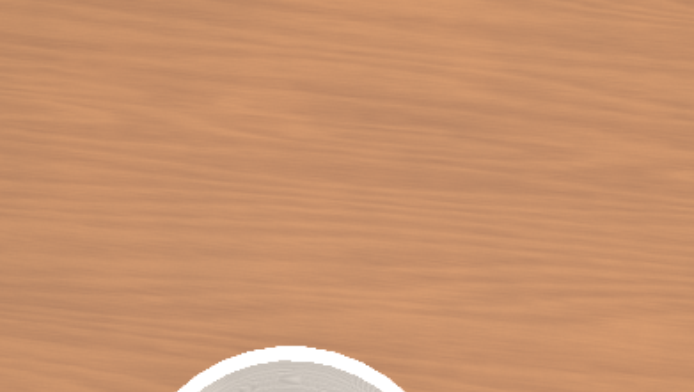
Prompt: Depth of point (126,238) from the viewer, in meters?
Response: Approximately 0.309 m

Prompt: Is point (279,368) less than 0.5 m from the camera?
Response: Yes

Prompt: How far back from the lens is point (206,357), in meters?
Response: Approximately 0.301 m

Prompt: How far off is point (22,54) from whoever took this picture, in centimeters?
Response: Approximately 32.1 cm

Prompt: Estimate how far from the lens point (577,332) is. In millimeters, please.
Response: Approximately 313 mm

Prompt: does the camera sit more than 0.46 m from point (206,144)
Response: No

